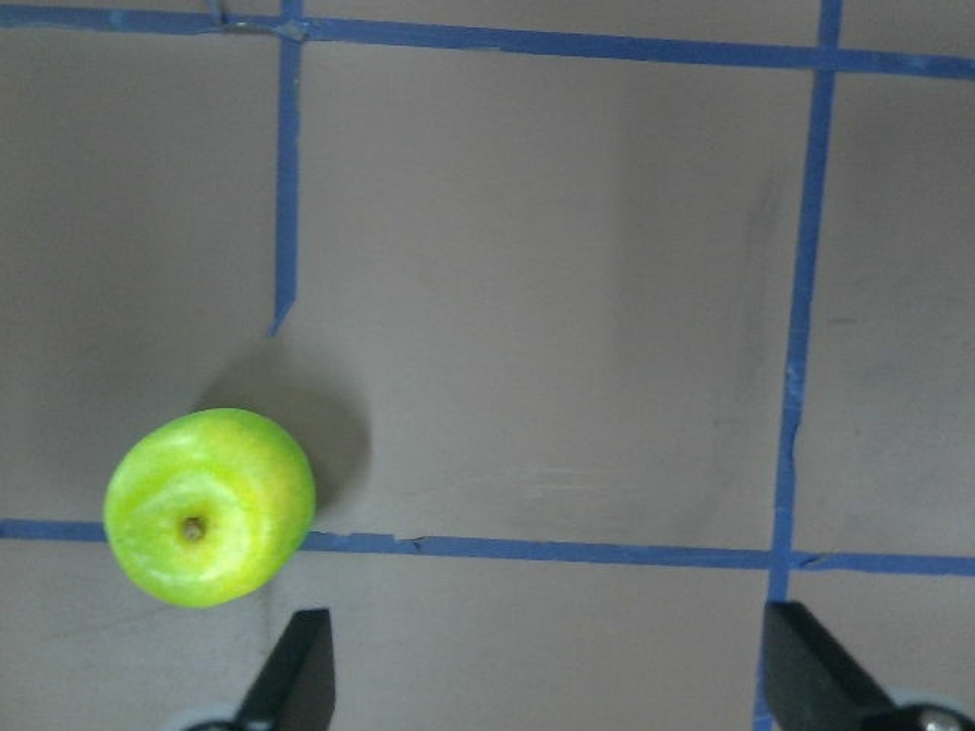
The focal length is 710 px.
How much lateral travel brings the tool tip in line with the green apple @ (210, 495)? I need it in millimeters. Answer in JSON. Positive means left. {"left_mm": 118}
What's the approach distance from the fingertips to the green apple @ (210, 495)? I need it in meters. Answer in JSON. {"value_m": 0.108}
